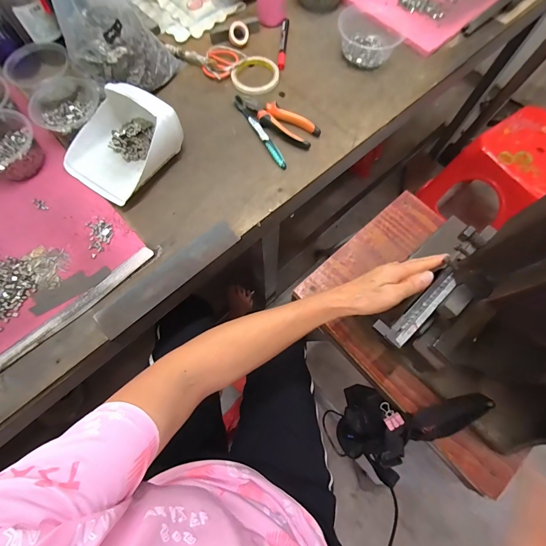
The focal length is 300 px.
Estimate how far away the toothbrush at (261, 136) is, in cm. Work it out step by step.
Edge pixels: (235, 97), (285, 169)
Actual size parallel to the image plane ≈ 16.4 cm
Size in pixels = √((285 - 235)² + (169 - 97)²) = 88 px
Distance from the camera = focal length × actual size / size in pixels = 300 × 16.4 / 88 = 55.9 cm
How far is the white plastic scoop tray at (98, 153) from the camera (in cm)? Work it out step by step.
Edge pixels: (157, 97), (98, 194)
Actual size parallel to the image plane ≈ 19.1 cm
Size in pixels = √((157 - 98)² + (194 - 97)²) = 114 px
Distance from the camera = focal length × actual size / size in pixels = 300 × 19.1 / 114 = 50.3 cm
